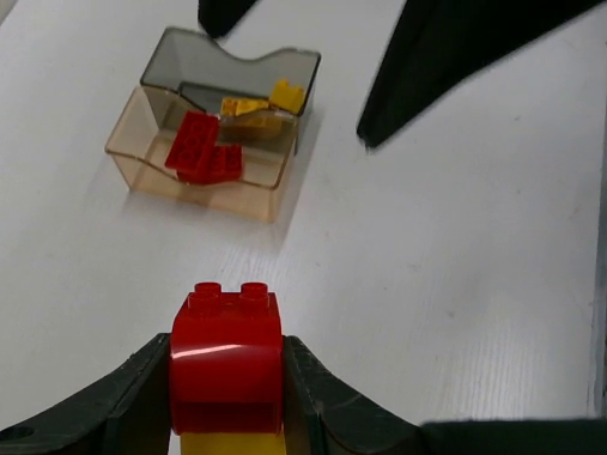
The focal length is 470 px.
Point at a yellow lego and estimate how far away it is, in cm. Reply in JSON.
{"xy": [286, 96], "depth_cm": 45.0}
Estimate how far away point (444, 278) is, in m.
0.419
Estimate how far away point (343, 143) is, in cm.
47.8
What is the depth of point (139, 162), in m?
0.411
